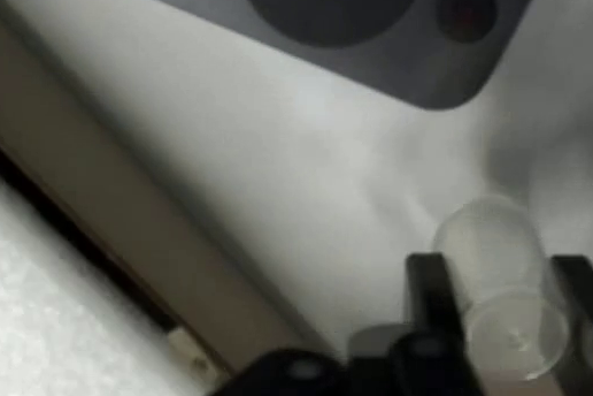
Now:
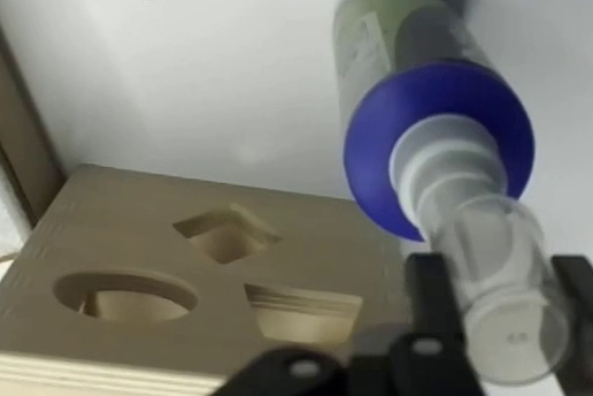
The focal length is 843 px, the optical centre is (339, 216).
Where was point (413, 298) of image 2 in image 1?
on the gripper
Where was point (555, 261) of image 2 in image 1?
on the gripper
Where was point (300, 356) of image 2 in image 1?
on the gripper
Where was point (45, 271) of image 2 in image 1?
out of view
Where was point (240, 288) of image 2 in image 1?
out of view
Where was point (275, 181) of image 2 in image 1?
out of view
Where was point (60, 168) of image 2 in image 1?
out of view
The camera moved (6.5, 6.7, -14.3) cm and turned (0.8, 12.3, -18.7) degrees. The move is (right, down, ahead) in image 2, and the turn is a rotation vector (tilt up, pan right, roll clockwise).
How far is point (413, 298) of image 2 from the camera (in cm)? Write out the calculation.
In image 1: it moves with the camera, so can't triangulate
Depth ~ 15.0 cm
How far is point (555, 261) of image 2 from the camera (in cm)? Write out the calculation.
In image 1: it moves with the camera, so can't triangulate
Depth ~ 16.2 cm
